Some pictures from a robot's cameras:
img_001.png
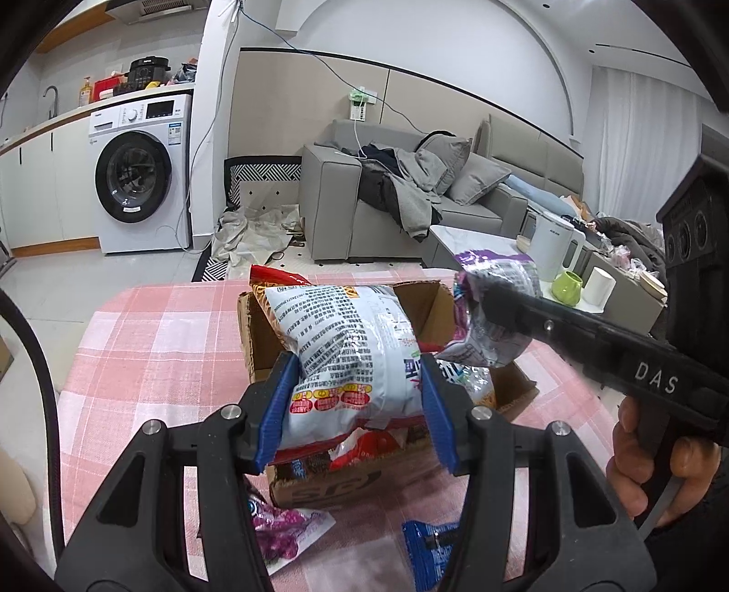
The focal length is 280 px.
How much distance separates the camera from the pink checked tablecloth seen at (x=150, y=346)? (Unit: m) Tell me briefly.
Depth: 0.33 meters.
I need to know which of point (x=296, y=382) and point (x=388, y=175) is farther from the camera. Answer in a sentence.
The more distant is point (x=388, y=175).
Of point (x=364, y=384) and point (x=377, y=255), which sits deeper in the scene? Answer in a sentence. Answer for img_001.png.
It would be point (x=377, y=255).
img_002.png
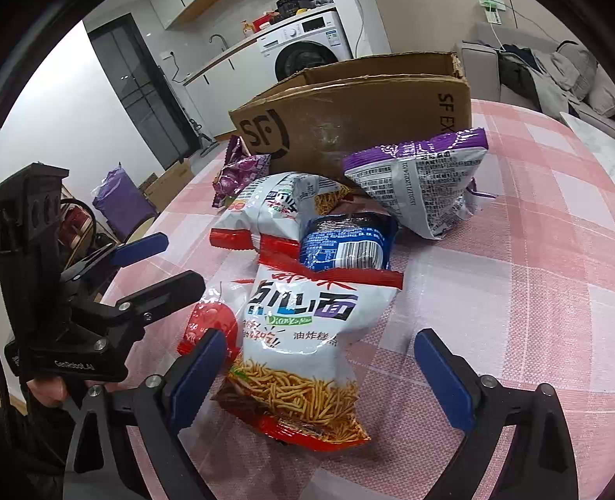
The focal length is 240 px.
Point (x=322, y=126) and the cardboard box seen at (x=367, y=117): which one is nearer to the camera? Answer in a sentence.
That would be the cardboard box seen at (x=367, y=117).
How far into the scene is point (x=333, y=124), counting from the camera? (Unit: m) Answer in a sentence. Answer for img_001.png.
It's 2.26 meters away.
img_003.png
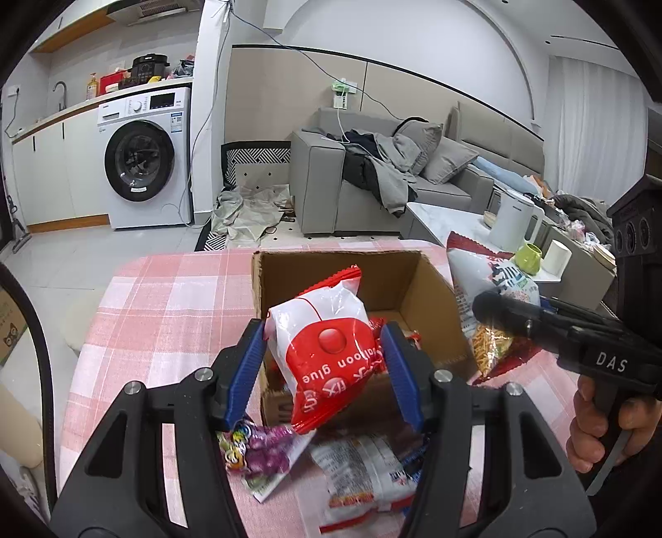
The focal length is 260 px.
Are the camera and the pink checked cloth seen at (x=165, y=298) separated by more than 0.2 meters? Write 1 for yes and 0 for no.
1
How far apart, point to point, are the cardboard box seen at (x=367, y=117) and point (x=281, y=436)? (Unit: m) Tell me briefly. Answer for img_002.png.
About 0.21 meters, straight-line.
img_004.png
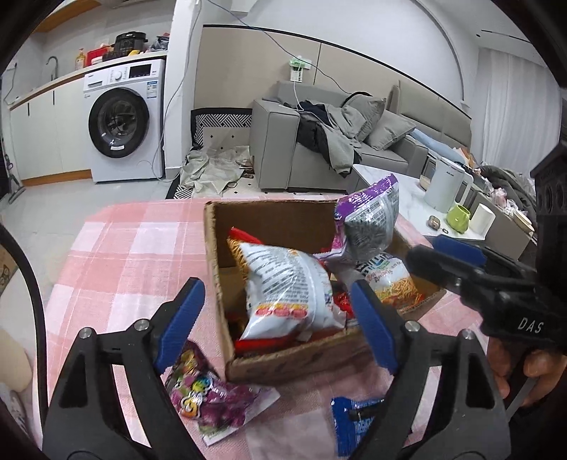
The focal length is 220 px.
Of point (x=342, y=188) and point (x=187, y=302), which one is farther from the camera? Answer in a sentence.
Point (x=342, y=188) is more distant.
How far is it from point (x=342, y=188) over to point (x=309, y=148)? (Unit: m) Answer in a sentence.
It's about 0.51 meters.
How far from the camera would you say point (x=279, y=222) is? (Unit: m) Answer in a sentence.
I'd say 0.28 meters.
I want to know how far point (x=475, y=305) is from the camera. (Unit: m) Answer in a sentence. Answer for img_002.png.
Its depth is about 0.12 meters.
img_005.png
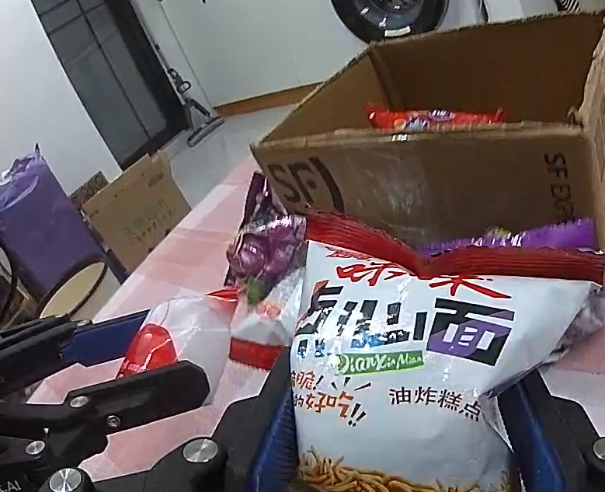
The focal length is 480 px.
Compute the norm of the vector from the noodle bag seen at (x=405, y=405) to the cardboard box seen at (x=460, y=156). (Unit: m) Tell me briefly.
roughly 0.15 meters
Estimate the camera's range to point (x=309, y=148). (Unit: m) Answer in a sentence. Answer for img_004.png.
That's 1.60 meters.
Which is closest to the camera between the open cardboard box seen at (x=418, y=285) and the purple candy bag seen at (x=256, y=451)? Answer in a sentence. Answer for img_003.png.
The closer one is the purple candy bag.
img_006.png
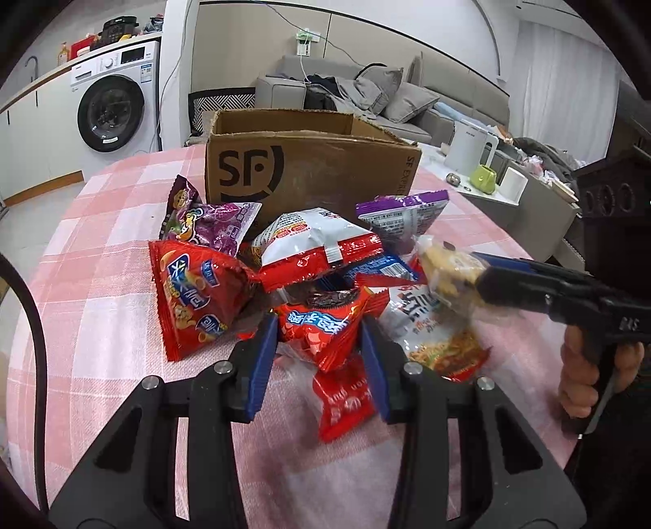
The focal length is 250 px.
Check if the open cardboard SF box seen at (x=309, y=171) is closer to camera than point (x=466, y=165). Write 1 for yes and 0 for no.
1
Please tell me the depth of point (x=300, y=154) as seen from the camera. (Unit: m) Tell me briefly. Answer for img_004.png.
Depth: 1.61 meters.
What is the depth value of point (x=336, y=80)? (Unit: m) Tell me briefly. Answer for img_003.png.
Looks like 2.13 meters.
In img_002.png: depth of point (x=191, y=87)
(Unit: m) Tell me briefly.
Roughly 2.25 meters from the viewpoint.
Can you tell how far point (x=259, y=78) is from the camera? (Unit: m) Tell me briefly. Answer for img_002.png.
Roughly 1.87 meters from the viewpoint.
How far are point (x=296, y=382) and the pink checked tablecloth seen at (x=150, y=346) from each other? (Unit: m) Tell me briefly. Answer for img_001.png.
Close to 0.37 meters.
